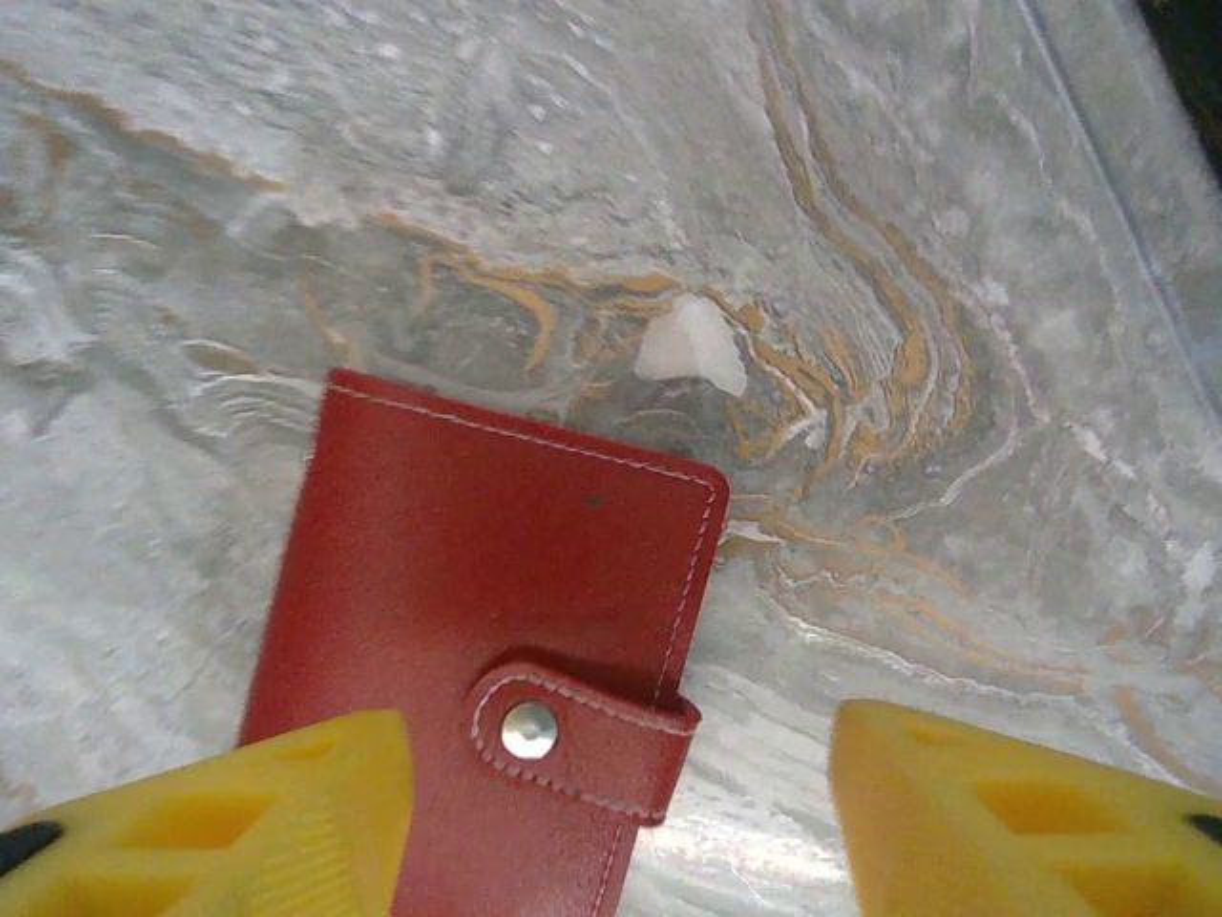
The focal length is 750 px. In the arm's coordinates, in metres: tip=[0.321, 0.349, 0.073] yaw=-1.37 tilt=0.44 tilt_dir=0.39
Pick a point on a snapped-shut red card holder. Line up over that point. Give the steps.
Snapped-shut red card holder: pixel (485, 562)
Going straight down, the gripper lands at: (639, 659)
Offset right in the image ≈ -0.026 m
Offset up in the image ≈ 0.018 m
Image right, in the arm's axes = (cos(yaw), sin(yaw)) = (cos(-1.37), sin(-1.37)) = (0.199, -0.980)
Image up, in the arm's axes = (-sin(yaw), cos(yaw)) = (0.980, 0.199)
Move = offset right × image right + offset up × image up = -0.026 × (0.199, -0.980) + 0.018 × (0.980, 0.199) = (0.012, 0.029) m
Goal = tip + move = (0.321, 0.349) + (0.012, 0.029) = (0.333, 0.378) m
Distance to move = √(0.012² + 0.029²) = 0.031 m
Lined up already (within 0.02 m)? 0.031 ≥ 0.02, so no
